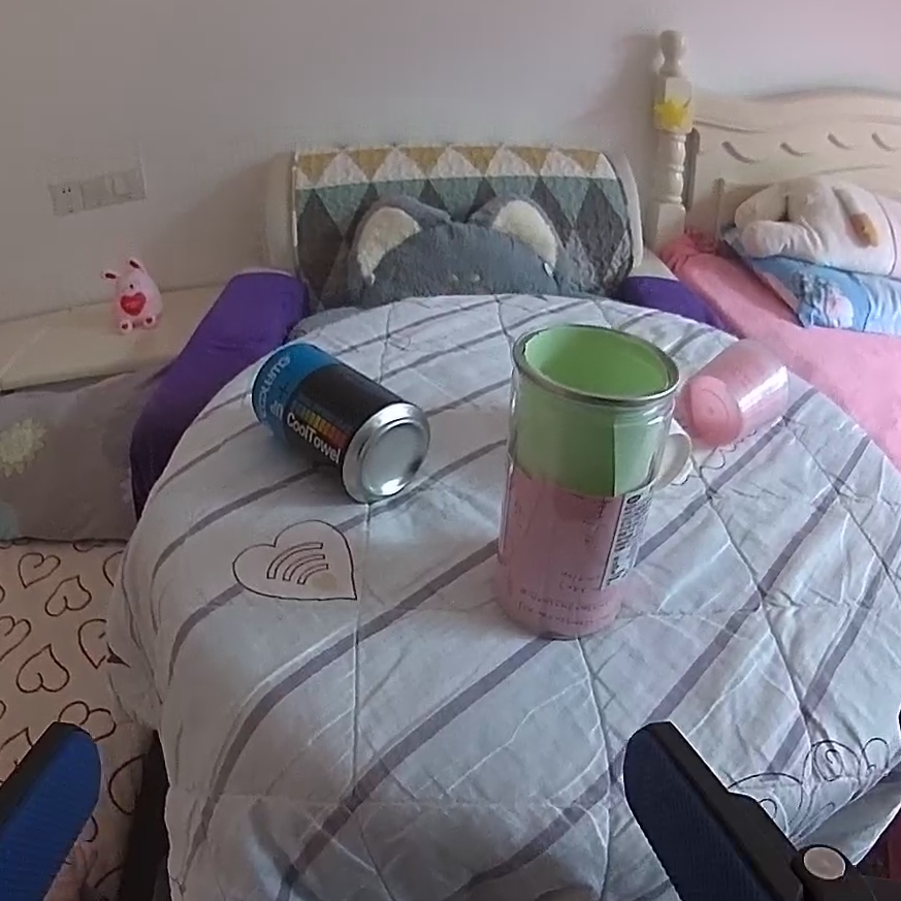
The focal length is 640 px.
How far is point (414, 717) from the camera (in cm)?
26.5
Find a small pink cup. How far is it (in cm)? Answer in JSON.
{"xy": [741, 389], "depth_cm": 36.3}
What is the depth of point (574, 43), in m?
0.966
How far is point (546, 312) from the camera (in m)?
0.578
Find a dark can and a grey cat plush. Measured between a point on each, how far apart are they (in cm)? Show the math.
Dark can: pixel (317, 404), depth ≈ 36.5 cm
Grey cat plush: pixel (414, 250), depth ≈ 102.2 cm
Offset in the image plane ≈ 44.9 cm
Depth offset = 102.2 - 36.5 = 65.7 cm
Total distance = √(offset in the image plane² + depth offset²) = √(44.9² + 65.7²) = 79.6 cm
